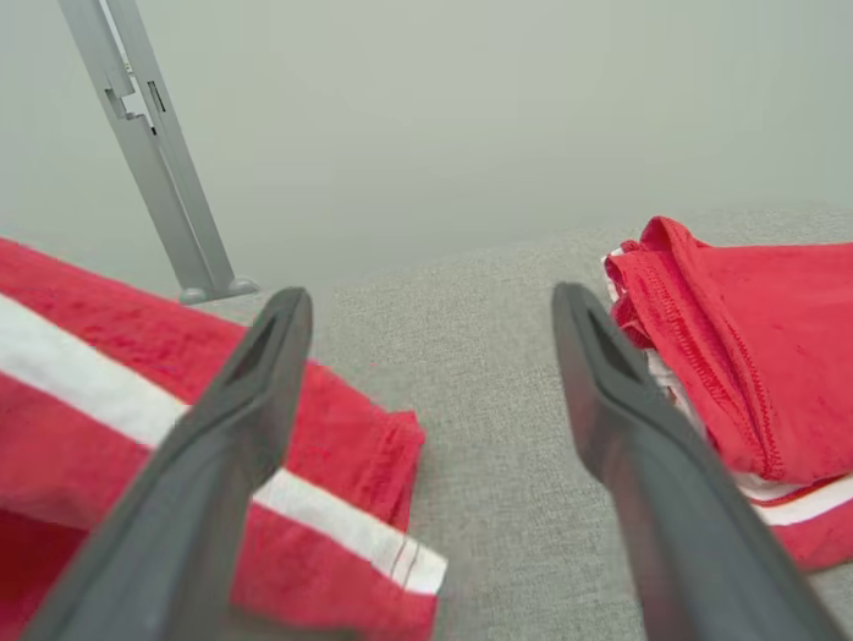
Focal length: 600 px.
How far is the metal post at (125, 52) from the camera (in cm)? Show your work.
True size ≈ 8.0 cm
Endpoints: (85, 68), (149, 43)
Size in pixels = sqrt((149 - 85)^2 + (68 - 43)^2) = 69 px
Distance = focal length * true size / size in pixels = 600 * 8.0 / 69 = 69.6 cm
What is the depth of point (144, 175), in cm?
73.1
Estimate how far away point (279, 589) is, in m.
0.201
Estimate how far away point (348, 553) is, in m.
0.205
